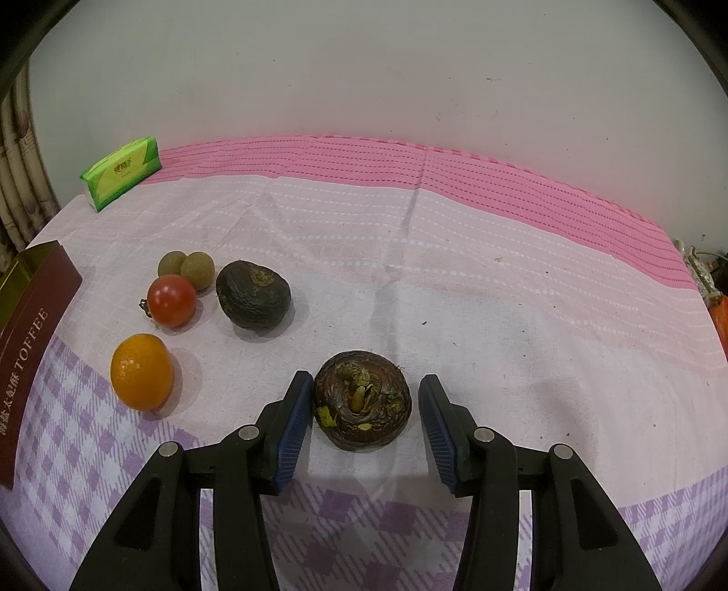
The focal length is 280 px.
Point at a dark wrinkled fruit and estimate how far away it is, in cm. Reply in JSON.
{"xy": [362, 403], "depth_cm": 9.7}
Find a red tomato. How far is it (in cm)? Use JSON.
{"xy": [170, 296], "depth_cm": 12.7}
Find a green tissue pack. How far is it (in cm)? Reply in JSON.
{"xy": [145, 158], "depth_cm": 28.6}
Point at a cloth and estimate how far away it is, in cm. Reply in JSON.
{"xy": [557, 314], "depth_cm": 15.7}
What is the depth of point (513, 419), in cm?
11.4
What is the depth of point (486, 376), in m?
0.129
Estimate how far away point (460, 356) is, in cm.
13.6
